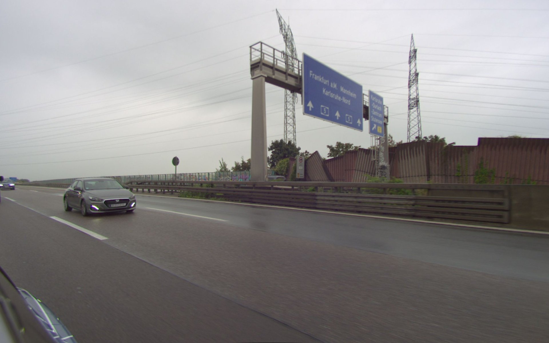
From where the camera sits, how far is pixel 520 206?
304 inches

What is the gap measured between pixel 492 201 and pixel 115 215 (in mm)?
12790

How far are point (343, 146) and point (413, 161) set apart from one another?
1330cm

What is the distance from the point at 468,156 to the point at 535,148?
4.62 m

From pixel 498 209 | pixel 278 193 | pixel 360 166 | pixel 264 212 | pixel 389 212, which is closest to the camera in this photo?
pixel 498 209

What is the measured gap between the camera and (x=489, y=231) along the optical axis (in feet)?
25.9

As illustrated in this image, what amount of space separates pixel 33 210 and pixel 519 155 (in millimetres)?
33811

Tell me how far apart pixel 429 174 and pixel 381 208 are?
22.1 meters

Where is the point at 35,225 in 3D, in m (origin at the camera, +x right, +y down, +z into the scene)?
(-7.36, 1.67, 8.92)

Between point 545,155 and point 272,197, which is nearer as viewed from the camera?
point 272,197

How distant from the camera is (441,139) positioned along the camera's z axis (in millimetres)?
34274

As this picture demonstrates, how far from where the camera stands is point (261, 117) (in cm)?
1662

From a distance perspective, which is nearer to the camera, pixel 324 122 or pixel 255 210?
pixel 255 210

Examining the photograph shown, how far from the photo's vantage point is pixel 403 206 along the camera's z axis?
9.75 m

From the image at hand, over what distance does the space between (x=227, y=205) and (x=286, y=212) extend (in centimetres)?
395

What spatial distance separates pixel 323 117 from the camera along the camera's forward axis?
68.4 feet

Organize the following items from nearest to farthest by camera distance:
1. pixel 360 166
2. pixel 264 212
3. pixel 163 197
pixel 264 212
pixel 163 197
pixel 360 166

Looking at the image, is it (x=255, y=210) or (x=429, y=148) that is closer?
(x=255, y=210)

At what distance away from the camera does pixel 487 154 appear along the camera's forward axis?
1004 inches

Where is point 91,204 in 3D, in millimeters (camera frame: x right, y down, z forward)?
(-7866, 1450, 12539)

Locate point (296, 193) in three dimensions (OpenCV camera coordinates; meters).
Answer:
(1.17, 1.03, 12.91)

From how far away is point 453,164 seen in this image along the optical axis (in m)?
27.5

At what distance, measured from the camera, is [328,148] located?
43.5 m
